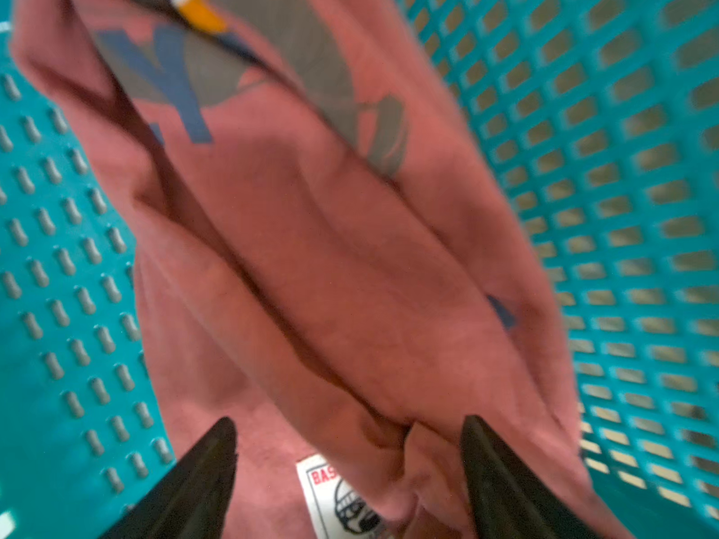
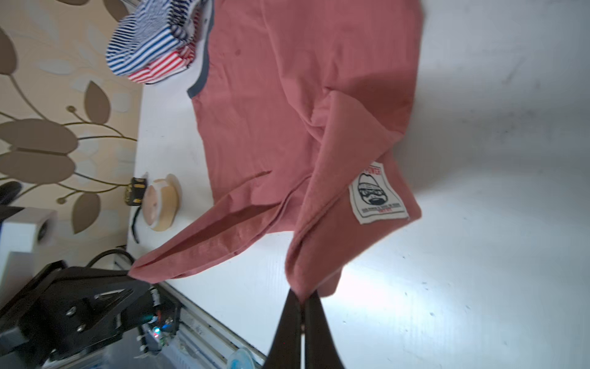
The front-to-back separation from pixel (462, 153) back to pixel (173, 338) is 24.1 centimetres.
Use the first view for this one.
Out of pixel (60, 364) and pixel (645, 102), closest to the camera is pixel (645, 102).
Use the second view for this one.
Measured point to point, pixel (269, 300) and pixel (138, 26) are 63.2 centimetres apart.
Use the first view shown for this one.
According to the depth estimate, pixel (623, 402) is 12.8 centimetres from the camera.
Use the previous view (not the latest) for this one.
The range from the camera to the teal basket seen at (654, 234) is 9.6 centimetres.
